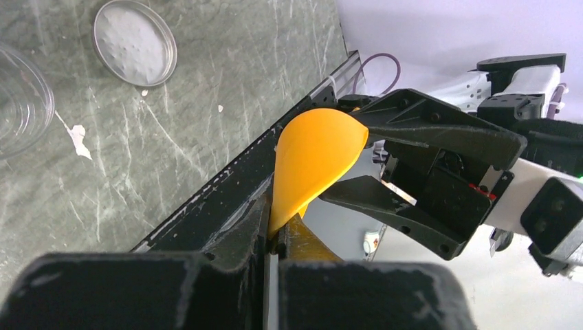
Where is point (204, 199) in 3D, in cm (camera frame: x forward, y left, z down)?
(39.2, 11.4, 4.3)

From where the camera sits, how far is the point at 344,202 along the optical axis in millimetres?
245

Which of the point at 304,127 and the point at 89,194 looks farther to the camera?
the point at 89,194

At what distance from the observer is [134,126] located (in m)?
0.315

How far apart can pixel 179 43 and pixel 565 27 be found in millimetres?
670

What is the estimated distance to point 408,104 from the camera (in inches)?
9.21

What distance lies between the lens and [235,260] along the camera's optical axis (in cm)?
7.2

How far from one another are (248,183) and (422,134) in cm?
29.8

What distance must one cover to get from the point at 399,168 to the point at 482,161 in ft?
0.269

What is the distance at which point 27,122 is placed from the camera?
0.801 ft

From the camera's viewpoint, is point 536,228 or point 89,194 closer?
point 536,228

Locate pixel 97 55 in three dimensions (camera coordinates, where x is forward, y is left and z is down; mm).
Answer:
(283, 187, -108)

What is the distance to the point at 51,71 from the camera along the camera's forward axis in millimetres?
256

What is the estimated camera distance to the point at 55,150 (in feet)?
0.853

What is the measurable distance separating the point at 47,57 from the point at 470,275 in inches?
57.22

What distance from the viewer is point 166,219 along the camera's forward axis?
0.350m

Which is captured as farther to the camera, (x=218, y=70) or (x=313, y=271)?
(x=218, y=70)
